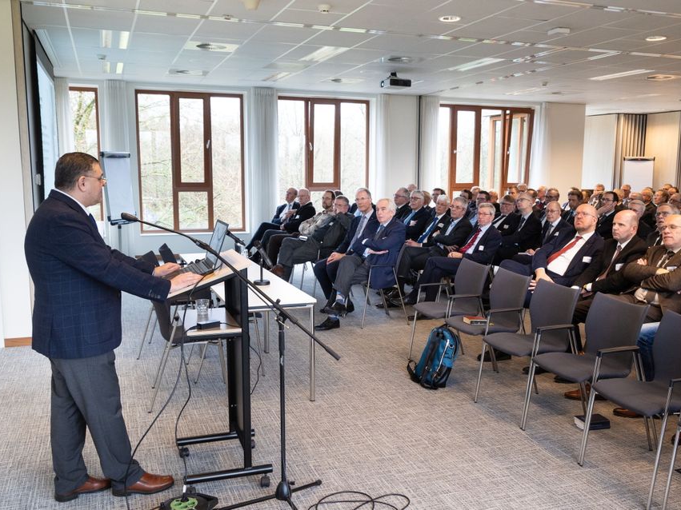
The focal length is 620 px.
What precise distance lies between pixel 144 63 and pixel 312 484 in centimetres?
792

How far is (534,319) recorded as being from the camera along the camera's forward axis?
4540 millimetres

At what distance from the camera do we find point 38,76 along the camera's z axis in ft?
22.1

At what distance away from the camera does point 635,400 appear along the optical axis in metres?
3.21

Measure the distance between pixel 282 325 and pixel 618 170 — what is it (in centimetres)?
1672

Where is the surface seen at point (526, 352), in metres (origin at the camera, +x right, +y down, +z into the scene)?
(1.28, 0.67, 4.18)

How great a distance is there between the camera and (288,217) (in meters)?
10.5

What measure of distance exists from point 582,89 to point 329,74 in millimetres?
5178

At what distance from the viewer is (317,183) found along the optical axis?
1308 centimetres

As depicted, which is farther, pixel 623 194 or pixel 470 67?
pixel 623 194

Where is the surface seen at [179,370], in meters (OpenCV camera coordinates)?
(-1.23, 0.88, 4.76)

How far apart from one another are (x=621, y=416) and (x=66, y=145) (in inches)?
391

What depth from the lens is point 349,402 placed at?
4.47 metres

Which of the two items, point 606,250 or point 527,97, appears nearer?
point 606,250

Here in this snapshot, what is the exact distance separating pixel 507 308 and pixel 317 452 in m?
1.89

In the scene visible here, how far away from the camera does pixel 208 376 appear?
5050 millimetres

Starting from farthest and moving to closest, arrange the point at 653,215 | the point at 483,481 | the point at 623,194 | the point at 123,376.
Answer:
the point at 623,194 > the point at 653,215 > the point at 123,376 > the point at 483,481

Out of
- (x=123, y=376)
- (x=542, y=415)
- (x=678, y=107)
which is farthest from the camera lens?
(x=678, y=107)

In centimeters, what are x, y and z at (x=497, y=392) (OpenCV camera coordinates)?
(120, 105, 469)

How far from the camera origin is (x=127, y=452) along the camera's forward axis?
3.10 metres

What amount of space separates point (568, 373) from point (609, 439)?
0.57 meters

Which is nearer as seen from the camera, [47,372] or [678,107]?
[47,372]

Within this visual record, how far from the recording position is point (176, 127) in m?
12.0
